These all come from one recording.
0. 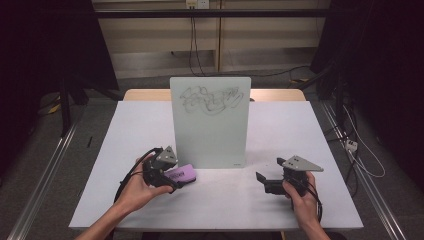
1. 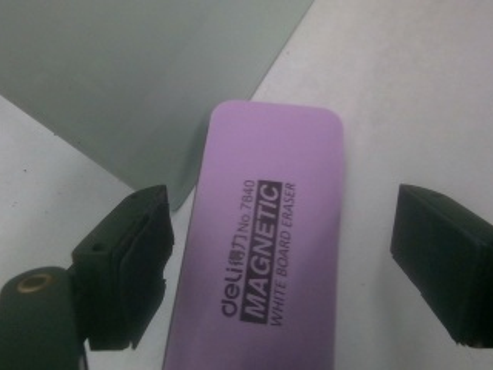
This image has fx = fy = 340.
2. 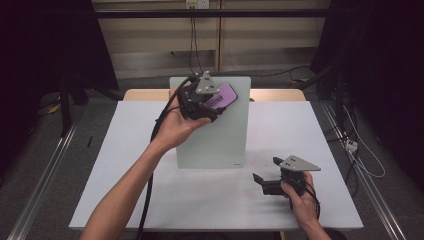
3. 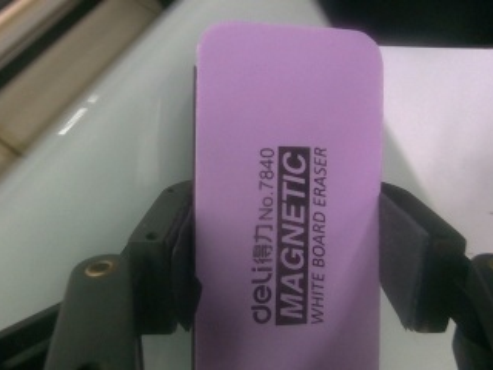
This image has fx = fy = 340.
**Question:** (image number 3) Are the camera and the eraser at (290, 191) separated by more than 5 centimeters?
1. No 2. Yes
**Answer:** 2

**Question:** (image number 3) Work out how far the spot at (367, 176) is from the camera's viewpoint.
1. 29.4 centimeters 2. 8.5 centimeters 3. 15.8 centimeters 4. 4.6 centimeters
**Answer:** 2

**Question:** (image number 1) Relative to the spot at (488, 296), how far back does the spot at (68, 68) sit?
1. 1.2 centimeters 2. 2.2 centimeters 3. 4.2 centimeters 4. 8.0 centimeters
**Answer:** 2

